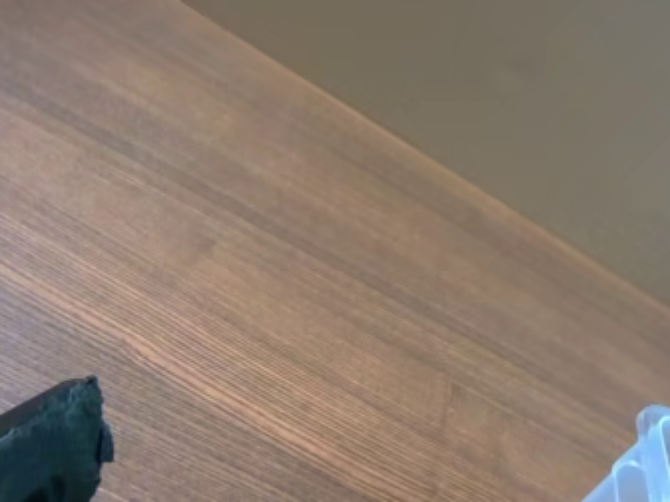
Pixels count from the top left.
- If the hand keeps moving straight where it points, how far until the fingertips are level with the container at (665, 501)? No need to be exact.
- 97 mm.
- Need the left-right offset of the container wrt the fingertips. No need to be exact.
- 93 mm to the right.
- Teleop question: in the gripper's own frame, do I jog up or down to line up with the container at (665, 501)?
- Down.
